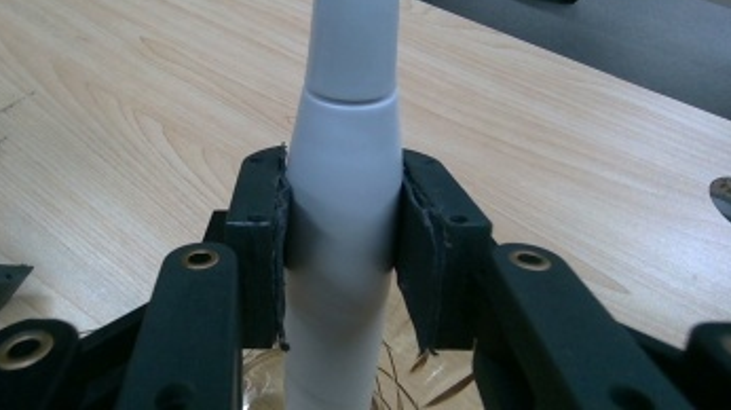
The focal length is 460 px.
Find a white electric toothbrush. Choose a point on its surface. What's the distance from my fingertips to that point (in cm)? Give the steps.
Where the fingertips would meet: pixel (335, 182), depth ≈ 11.2 cm
White electric toothbrush: pixel (345, 155), depth ≈ 8.2 cm
Ahead = object depth - fingertip depth = 8.2 - 11.2 = -3.0 cm
Right of the fingertips ≈ -0.1 cm
Down from the fingertips ≈ -0.7 cm
Straight-line distance = sqrt(ahead^2 + right^2 + down^2) = sqrt((-3.0)^2 + (-0.1)^2 + (-0.7)^2) = 3.1 cm
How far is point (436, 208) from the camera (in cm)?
7.8
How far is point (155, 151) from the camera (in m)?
0.26
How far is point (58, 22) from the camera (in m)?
0.32
